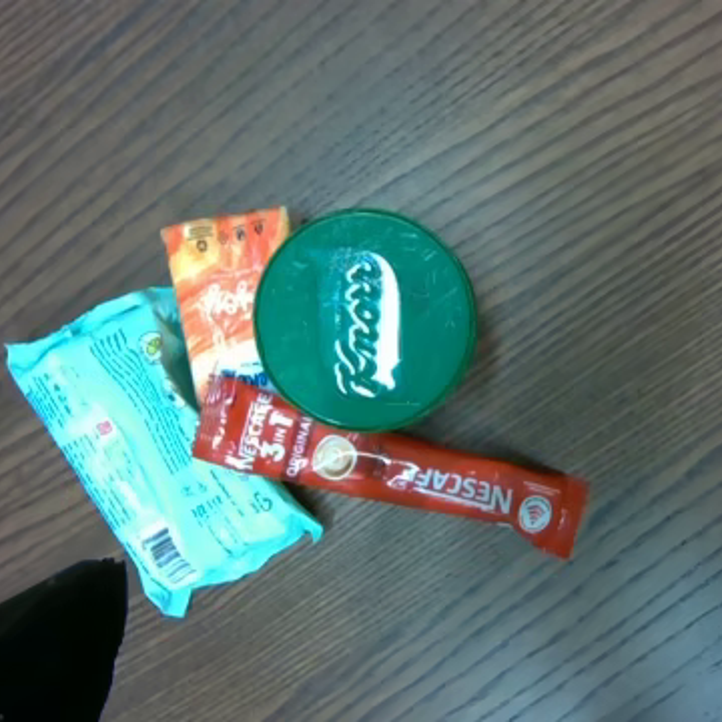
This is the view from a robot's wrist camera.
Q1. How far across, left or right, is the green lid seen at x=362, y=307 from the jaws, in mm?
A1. 23 mm to the left

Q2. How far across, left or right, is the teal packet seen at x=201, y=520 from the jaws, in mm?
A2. 96 mm to the left

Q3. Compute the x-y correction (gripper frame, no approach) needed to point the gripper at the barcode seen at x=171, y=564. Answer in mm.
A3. 110 mm to the left / 115 mm down

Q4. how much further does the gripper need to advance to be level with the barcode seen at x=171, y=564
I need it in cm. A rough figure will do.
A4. approx. 13 cm

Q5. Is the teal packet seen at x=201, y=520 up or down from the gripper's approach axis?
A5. down

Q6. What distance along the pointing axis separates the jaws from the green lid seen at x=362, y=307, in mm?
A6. approx. 108 mm

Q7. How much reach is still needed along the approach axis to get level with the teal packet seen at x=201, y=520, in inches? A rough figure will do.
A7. approx. 5 in

